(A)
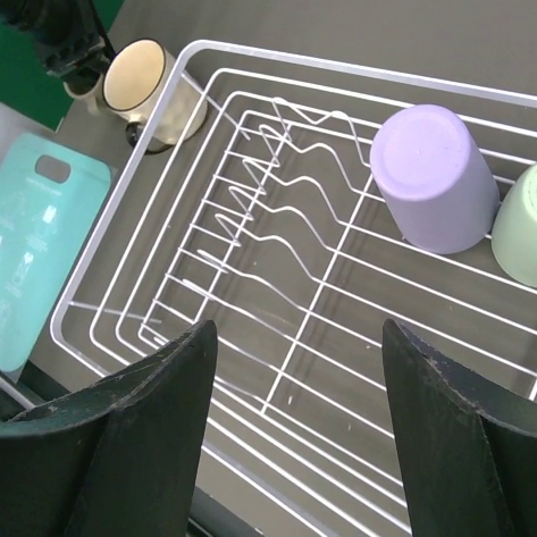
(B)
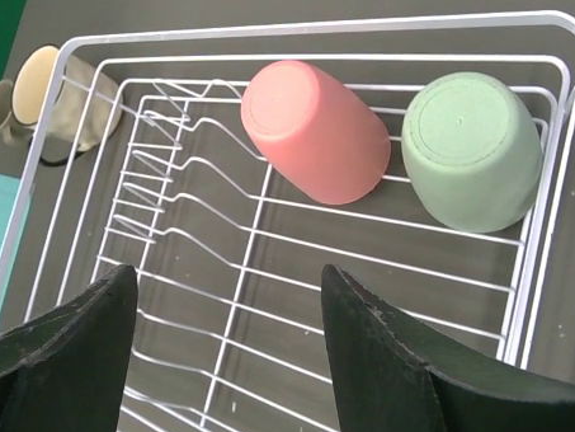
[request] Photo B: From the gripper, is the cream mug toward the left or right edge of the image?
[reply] left
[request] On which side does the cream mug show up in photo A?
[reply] left
